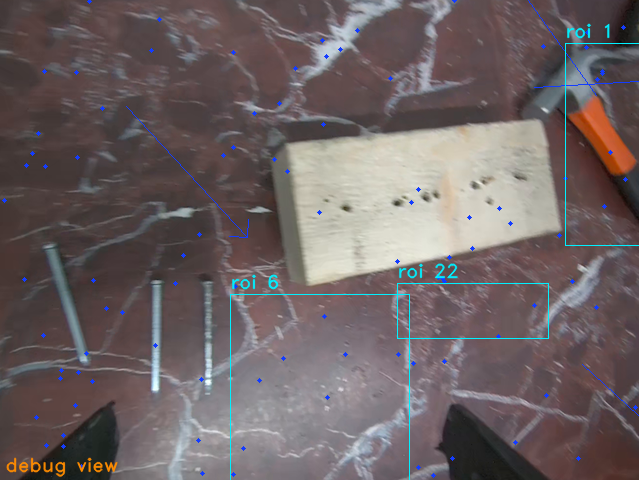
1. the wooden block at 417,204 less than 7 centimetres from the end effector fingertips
no
